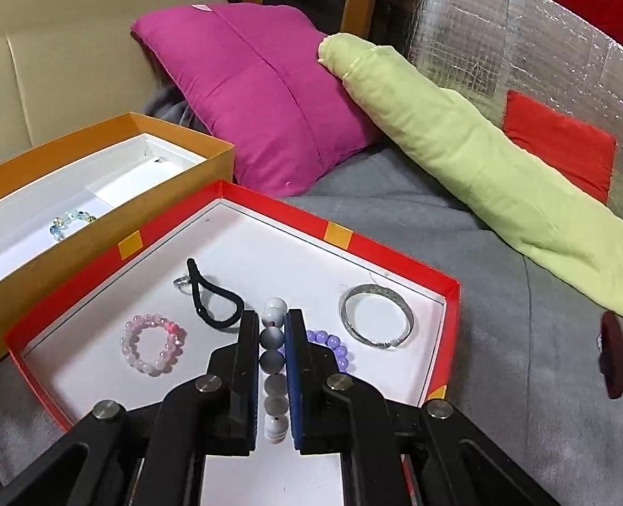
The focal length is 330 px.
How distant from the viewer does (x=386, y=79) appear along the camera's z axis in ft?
1.314

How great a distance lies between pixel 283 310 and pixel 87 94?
46.2 centimetres

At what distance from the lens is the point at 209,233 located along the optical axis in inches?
12.13

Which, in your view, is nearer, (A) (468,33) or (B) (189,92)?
(B) (189,92)

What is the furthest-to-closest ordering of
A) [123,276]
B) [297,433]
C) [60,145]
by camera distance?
[60,145] → [123,276] → [297,433]

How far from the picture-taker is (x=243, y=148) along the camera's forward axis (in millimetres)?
371

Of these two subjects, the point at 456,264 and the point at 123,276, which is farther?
the point at 456,264

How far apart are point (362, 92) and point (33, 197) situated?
17.32 inches

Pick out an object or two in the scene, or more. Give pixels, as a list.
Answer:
- beige leather sofa (0,45)
- silver metal bangle (378,316)

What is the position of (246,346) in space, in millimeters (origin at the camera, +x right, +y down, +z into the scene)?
(-19, 28, 93)

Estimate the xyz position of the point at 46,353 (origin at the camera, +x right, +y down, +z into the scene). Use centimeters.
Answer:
(-19.0, 7.9, 17.5)

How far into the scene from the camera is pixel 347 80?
42.0 cm

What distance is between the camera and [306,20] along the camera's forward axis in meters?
0.552

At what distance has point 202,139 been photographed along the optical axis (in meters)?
0.360

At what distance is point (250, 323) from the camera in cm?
10.9

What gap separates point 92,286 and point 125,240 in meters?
0.048

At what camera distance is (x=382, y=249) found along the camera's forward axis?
0.298 meters

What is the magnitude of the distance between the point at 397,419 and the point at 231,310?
192 millimetres
